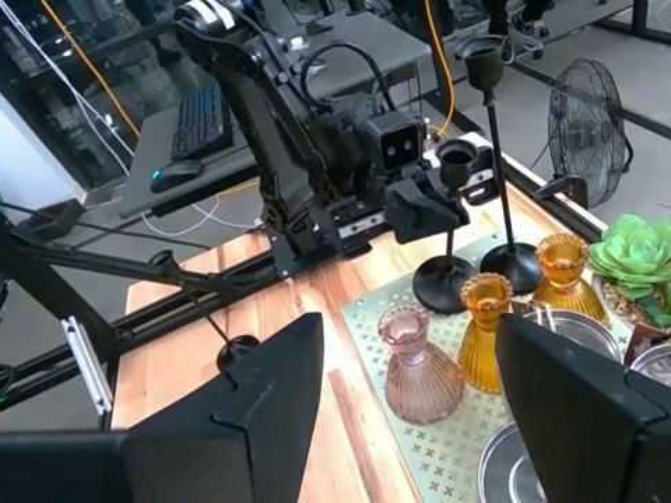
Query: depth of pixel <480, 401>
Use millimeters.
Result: 365 millimeters
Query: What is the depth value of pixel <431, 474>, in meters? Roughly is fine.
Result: 0.34 meters
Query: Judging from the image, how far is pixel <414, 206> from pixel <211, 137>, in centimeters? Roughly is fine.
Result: 89 centimeters
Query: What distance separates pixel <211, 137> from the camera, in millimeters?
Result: 1173 millimeters
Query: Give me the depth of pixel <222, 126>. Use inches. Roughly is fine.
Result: 47 inches
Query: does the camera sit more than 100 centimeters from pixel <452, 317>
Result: No
